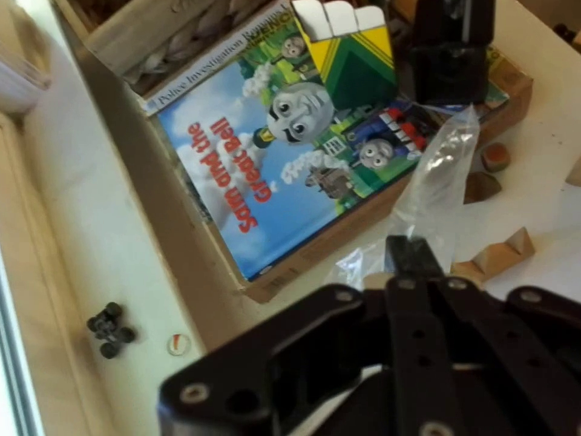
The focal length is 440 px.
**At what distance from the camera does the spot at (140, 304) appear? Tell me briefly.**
Approximately 14.6 inches.

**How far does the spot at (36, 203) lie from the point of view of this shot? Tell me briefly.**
17.1 inches, roughly.

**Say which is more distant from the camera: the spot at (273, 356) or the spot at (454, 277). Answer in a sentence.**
I think the spot at (454, 277).

